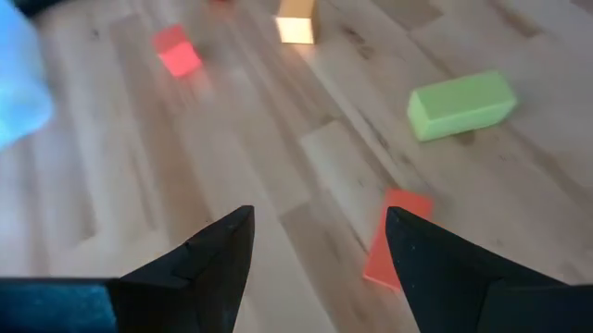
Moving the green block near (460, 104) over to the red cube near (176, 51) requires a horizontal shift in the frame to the left.
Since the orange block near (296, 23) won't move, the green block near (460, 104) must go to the left in the image to meet it.
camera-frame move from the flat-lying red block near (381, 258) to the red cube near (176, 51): 16.4 centimetres left, 16.5 centimetres up and 8.9 centimetres forward
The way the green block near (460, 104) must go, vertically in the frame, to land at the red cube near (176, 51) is up.
